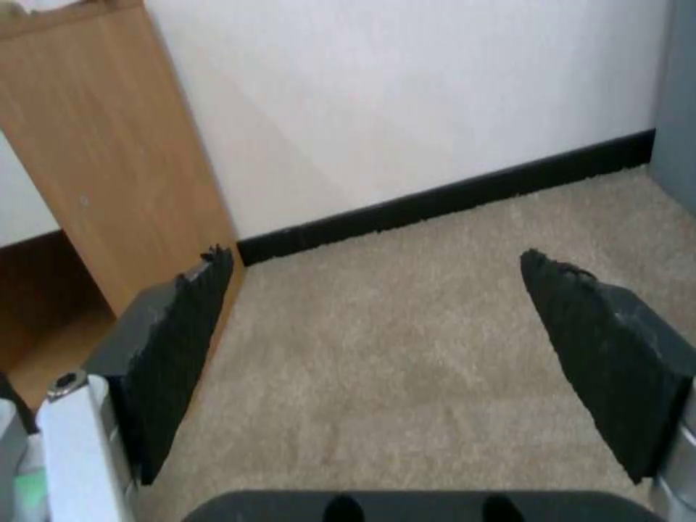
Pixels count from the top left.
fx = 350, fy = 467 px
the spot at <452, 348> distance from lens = 51 cm
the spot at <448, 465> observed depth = 40 cm
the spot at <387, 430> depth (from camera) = 45 cm
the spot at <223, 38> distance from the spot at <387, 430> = 55 cm
